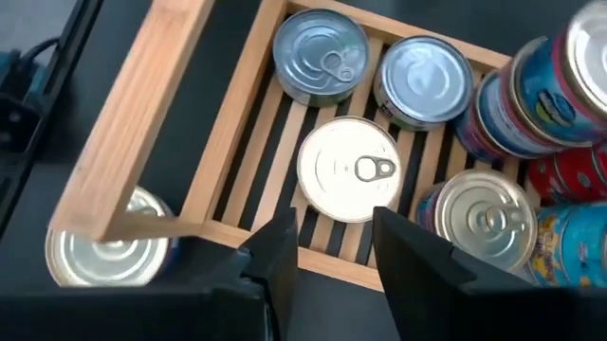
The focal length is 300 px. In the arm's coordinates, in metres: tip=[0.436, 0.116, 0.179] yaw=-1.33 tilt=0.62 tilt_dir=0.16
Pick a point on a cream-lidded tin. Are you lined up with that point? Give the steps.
Cream-lidded tin: pixel (349, 170)
Going straight down, the gripper lands at: (303, 240)
Gap right in the image ≈ 0.033 m
Gap up in the image ≈ 0.053 m
Image right, in the arm's axes = (cos(yaw), sin(yaw)) = (cos(-1.33), sin(-1.33)) = (0.238, -0.971)
Image up, in the arm's axes = (-sin(yaw), cos(yaw)) = (0.971, 0.238)
Move = gap right · image right + gap up · image up = 0.033 · (0.238, -0.971) + 0.053 · (0.971, 0.238) = (0.059, -0.019) m
New position = tip + move = (0.436, 0.116) + (0.059, -0.019) = (0.495, 0.097) m
Distance to move = √(0.059² + (-0.019)²) = 0.062 m
Lined up (within 0.02 m)? 0.062 ≥ 0.02, so no
